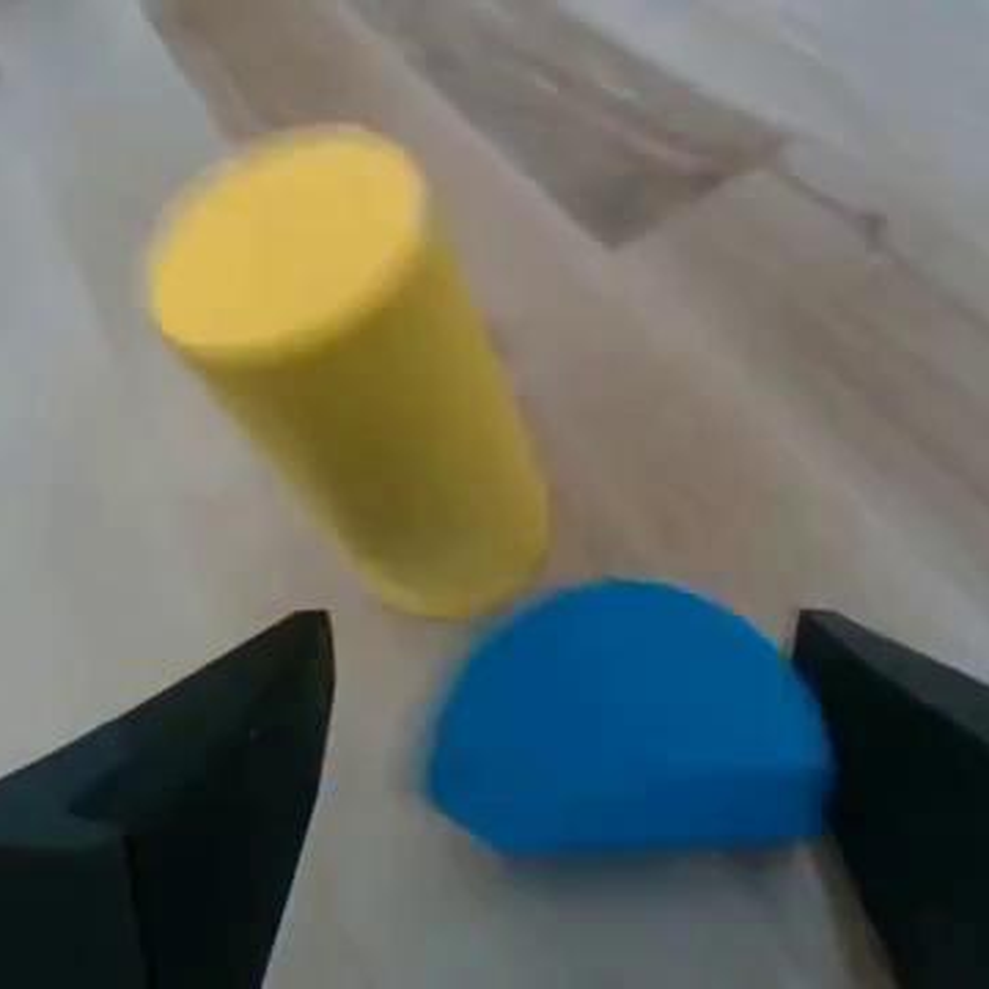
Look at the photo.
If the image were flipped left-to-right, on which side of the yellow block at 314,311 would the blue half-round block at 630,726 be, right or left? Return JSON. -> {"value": "left"}
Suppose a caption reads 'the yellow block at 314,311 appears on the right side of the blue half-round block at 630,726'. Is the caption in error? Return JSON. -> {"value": "yes"}
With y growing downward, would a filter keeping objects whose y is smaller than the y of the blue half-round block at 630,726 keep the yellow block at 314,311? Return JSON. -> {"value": "yes"}
